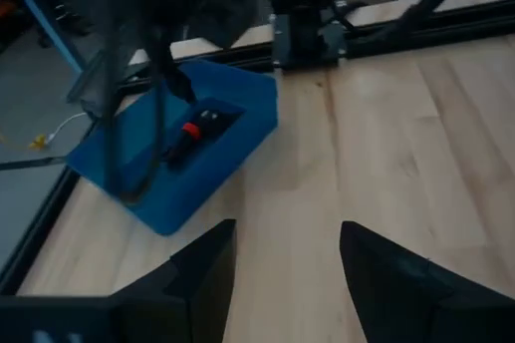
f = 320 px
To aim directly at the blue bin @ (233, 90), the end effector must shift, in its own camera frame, up.
